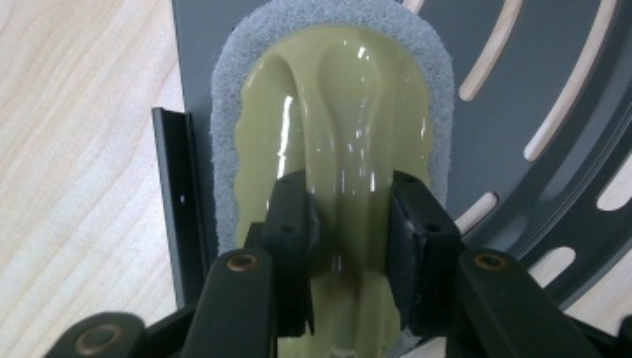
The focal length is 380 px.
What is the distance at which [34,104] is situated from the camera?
154mm

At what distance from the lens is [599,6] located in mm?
165

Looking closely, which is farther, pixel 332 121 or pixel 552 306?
pixel 332 121

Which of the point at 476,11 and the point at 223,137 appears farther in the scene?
the point at 476,11

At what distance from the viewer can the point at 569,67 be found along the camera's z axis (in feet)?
0.55

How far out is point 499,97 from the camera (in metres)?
0.17

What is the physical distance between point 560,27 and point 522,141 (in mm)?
51

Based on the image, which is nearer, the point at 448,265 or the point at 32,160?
the point at 448,265

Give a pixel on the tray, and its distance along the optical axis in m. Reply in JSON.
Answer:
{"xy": [552, 53], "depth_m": 0.166}

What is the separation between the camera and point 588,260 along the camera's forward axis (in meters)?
0.14

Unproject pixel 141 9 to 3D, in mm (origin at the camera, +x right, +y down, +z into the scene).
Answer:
(-71, -69, 153)

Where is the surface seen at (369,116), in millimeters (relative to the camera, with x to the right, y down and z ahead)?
(13, -15, 92)

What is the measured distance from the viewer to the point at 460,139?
0.553 ft

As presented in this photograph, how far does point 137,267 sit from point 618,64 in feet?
0.75

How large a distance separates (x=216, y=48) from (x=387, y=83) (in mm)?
90

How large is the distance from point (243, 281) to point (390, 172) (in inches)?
1.82

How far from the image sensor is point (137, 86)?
156 mm

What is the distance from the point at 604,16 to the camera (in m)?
0.17
